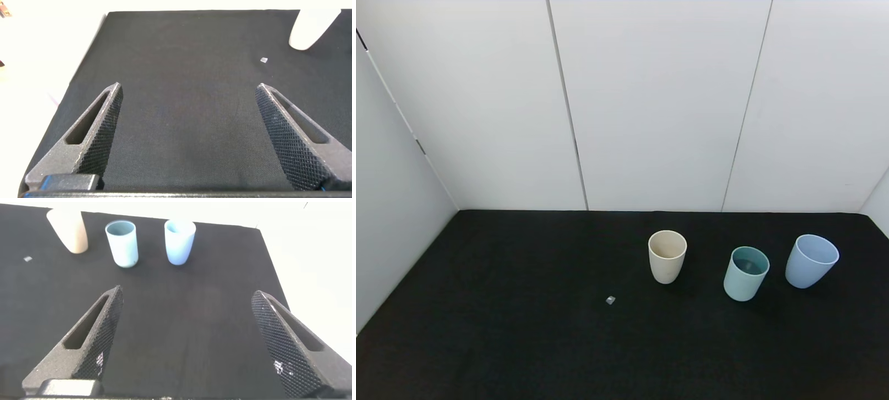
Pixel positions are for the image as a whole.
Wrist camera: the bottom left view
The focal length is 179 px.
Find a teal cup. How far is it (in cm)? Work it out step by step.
Position in the image: (122, 243)
Edges: (119, 220), (124, 267)
Apparent size = √((124 - 119)² + (267 - 220)²) = 47 px
Real size ≈ 11.7 cm
Distance from the camera = focal length × real size / apparent size = 179 × 11.7 / 47 = 44.6 cm
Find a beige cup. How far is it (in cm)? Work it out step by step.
Position in the image: (68, 229)
Edges: (58, 236), (83, 221)
Apparent size = √((83 - 58)² + (236 - 221)²) = 29 px
Real size ≈ 7.5 cm
Distance from the camera = focal length × real size / apparent size = 179 × 7.5 / 29 = 46.3 cm
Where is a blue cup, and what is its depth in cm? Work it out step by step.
Position in the image: (179, 241)
Edges: (180, 219), (180, 264)
Apparent size = 264 - 219 = 45 px
Real size ≈ 11.8 cm
Distance from the camera = focal length × real size / apparent size = 179 × 11.8 / 45 = 46.9 cm
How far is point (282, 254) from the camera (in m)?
0.57
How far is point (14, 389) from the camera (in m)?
0.30
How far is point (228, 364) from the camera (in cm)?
34.8
